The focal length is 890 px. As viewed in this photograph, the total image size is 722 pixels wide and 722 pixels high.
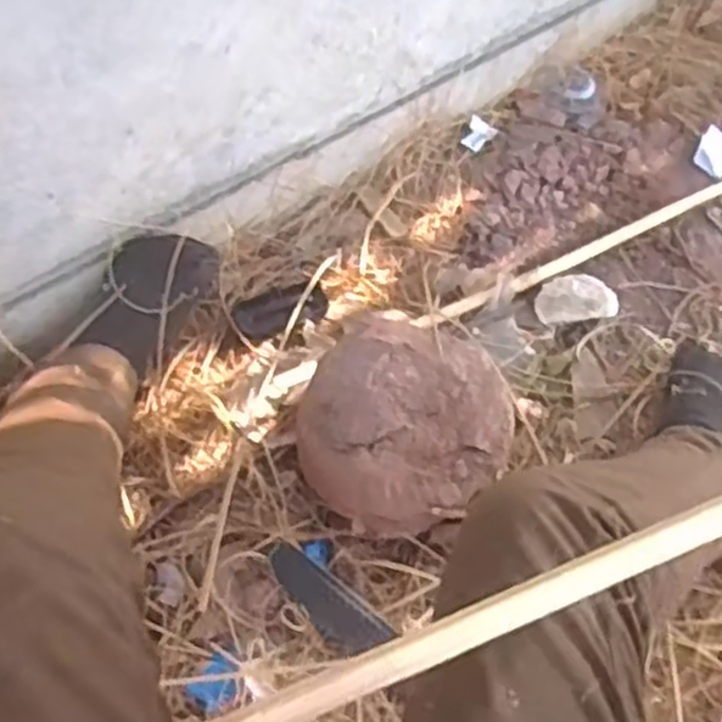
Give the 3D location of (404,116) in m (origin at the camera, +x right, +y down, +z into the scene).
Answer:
(0.057, -0.318, 1.150)

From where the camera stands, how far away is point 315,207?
113.4cm

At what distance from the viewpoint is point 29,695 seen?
47.7cm

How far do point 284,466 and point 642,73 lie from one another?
81.0 cm

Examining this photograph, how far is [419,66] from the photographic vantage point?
1.10 metres

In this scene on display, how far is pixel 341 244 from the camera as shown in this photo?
1.12 metres

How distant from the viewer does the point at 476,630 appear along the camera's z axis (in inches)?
13.89

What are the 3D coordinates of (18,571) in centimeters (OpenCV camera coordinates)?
(-19.7, 12.1, 51.7)

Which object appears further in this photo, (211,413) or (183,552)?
(211,413)

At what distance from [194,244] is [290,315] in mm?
140

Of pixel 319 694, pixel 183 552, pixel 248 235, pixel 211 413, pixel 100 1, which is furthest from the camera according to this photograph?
pixel 248 235

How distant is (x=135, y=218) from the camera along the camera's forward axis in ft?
3.17

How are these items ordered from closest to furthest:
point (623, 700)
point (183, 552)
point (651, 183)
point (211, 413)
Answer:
point (623, 700), point (183, 552), point (211, 413), point (651, 183)

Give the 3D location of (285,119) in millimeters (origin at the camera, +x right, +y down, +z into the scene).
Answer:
(-86, -274, 1011)

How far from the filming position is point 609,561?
360 millimetres

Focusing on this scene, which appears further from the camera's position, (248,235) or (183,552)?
(248,235)

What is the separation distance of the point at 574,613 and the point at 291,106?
0.70 m

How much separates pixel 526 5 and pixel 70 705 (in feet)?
3.29

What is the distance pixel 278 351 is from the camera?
100.6 centimetres

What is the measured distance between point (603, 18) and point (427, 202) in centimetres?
41.8

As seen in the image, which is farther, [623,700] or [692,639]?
[692,639]

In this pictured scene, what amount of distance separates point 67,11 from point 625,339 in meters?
0.69

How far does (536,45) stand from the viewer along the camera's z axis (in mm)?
1230
